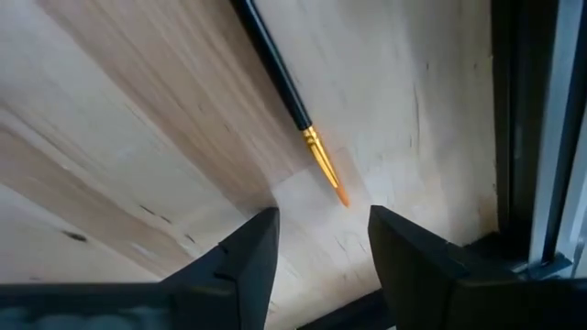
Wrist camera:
(1) how far do my fingers have to go to hit the thin paintbrush at (275, 73), each way
Give it in inches.
Solution: 0.6 left; 2.0 up; 0.7 back
(2) Estimate the distance between the fingertips and the black frame rail at (528, 119). Give it in inches.
Solution: 2.9
